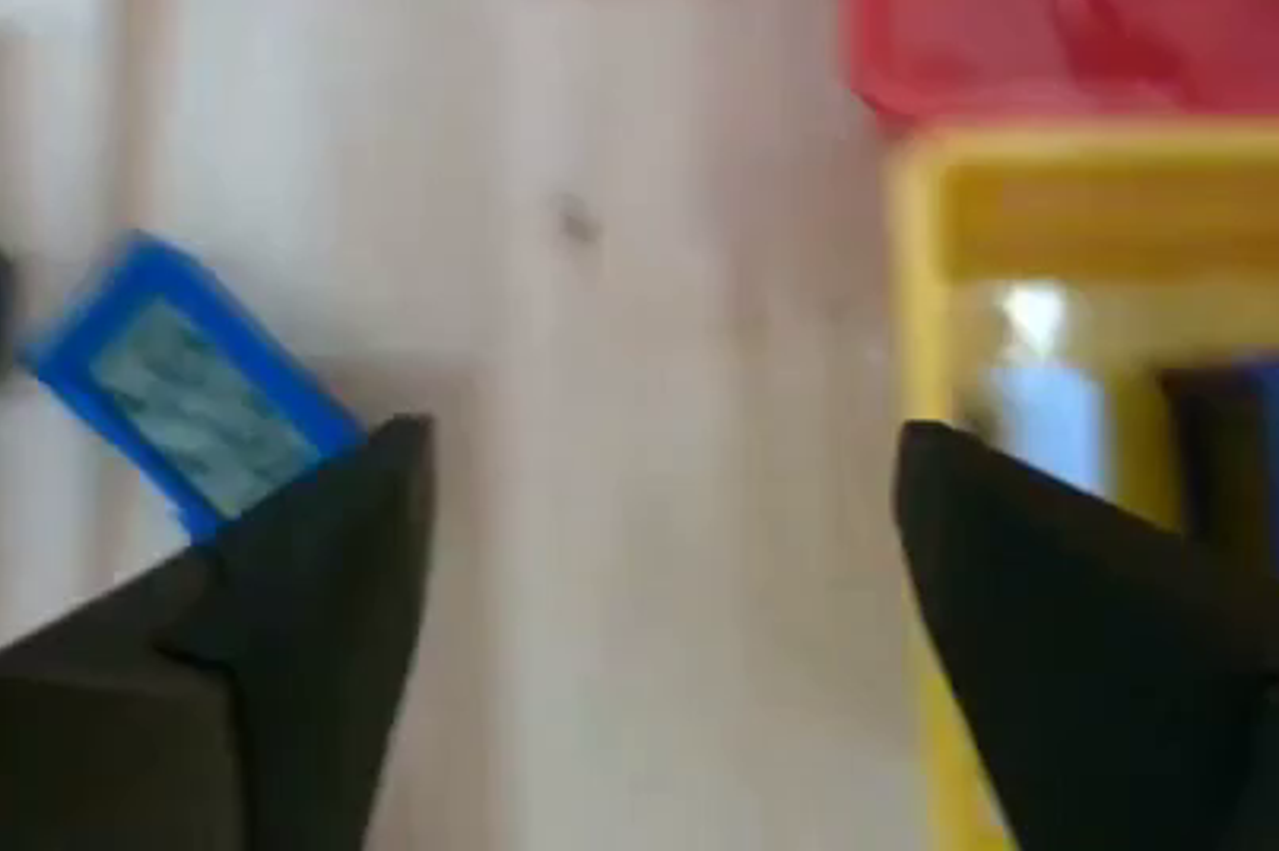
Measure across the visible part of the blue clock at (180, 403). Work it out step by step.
True size: about 3.4 cm
Endpoints: (127, 455), (259, 326)
Size in pixels = sqrt((259 - 127)^2 + (455 - 326)^2) = 185 px
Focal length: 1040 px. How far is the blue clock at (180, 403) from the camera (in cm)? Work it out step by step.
Depth = focal length * true size / size in pixels = 1040 * 3.4 / 185 = 19.1 cm
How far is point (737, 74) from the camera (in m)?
0.20
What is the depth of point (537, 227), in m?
0.20
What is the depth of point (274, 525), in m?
0.08
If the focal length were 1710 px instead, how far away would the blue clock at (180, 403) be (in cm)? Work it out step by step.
Depth = focal length * true size / size in pixels = 1710 * 3.4 / 185 = 31.4 cm
